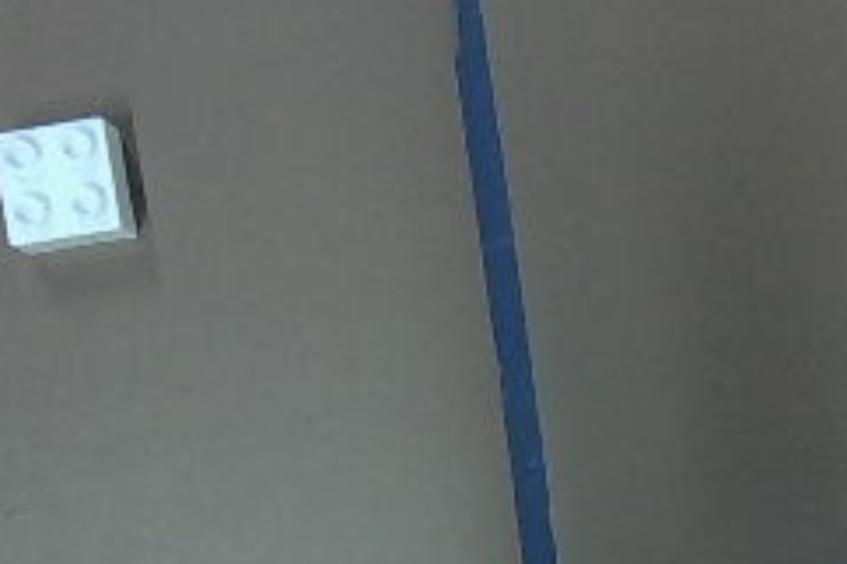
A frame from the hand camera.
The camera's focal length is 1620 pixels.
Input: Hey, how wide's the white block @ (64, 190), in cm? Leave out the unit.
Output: 3.4
